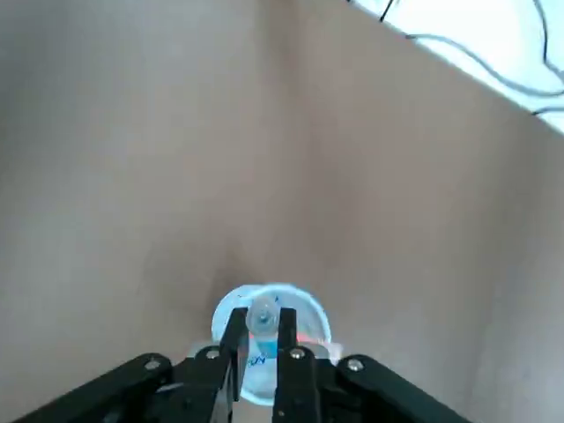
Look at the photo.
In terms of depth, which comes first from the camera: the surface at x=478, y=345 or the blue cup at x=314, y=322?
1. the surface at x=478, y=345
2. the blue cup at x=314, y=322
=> 2.
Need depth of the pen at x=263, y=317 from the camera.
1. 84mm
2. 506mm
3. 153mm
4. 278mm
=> 3.
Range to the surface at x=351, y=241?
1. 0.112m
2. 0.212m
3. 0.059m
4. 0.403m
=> 4.
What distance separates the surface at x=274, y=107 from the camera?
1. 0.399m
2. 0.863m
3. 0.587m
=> 1.
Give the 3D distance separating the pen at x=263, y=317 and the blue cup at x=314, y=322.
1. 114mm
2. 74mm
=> 2.
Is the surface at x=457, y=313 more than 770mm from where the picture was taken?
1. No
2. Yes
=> 1.
